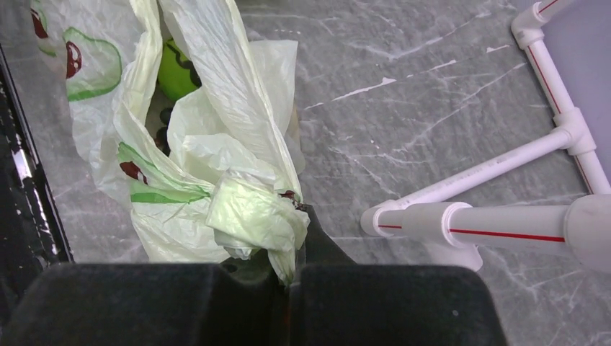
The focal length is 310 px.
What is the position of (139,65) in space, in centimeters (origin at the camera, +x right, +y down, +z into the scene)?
(-7.8, -4.8, 14.1)

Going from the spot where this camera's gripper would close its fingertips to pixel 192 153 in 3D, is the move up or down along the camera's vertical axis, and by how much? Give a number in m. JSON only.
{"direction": "up", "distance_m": 0.027}

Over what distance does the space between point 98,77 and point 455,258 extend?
26.5 cm

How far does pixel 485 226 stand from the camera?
19.0 centimetres

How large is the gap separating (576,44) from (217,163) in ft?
1.874

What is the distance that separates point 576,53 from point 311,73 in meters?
0.401

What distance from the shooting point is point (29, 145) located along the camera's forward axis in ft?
1.049

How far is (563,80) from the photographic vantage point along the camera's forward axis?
1.599 ft

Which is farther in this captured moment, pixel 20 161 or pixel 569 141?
pixel 569 141

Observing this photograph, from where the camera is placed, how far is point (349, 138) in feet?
1.335

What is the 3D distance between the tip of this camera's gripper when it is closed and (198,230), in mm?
46

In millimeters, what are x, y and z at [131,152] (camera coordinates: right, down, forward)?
(-77, -8, 133)

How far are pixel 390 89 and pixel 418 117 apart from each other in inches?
2.20

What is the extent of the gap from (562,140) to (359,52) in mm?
328

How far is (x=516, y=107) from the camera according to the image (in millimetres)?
483

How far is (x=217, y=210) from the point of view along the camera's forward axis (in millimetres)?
89

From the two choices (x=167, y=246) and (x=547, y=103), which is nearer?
(x=167, y=246)

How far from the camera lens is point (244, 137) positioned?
0.476 feet

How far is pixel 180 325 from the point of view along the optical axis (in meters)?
0.030

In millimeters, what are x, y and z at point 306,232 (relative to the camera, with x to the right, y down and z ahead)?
(-2, 20, 104)

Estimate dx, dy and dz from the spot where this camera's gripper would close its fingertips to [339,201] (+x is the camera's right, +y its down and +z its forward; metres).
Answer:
(0.040, 0.019, 0.242)

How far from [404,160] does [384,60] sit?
5.68 inches

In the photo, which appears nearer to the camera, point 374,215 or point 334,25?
point 374,215

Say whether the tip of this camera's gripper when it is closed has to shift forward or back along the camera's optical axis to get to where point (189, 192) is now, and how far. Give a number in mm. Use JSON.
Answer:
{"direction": "back", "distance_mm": 21}

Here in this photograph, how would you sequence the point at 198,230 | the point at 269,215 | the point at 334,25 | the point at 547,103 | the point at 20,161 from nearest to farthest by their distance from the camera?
the point at 269,215 < the point at 198,230 < the point at 20,161 < the point at 334,25 < the point at 547,103

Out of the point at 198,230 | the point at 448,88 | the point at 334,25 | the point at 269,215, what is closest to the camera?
the point at 269,215

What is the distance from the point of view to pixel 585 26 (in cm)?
44.1
